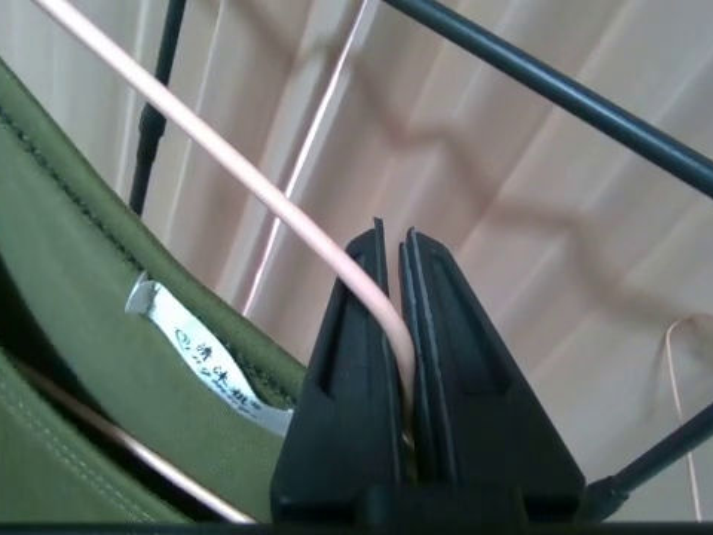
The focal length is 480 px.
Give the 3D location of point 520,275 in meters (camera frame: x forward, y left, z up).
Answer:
(0.657, -0.226, -0.011)

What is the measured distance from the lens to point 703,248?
0.541m

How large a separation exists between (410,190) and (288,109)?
0.220m

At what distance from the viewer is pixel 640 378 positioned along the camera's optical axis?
64.7 centimetres

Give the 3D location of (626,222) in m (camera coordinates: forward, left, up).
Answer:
(0.569, -0.323, 0.054)

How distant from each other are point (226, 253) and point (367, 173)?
36.1 centimetres

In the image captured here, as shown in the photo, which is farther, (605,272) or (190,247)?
(190,247)

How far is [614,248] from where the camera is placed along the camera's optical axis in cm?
58.7

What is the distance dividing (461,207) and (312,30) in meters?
0.313

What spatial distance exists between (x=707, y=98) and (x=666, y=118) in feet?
0.129

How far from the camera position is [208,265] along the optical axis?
0.961 meters

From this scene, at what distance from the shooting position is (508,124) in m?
0.576

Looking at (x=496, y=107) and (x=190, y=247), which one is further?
(x=190, y=247)

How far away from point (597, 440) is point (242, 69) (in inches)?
30.28

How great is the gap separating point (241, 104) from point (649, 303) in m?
0.626

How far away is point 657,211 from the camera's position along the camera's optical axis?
1.804 ft

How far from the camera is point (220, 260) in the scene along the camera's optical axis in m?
0.932

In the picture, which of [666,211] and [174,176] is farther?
[174,176]

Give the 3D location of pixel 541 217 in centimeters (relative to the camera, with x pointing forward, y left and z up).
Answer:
(61.0, -23.6, 6.3)

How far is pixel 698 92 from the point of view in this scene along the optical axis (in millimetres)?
489

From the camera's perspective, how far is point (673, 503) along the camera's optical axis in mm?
720
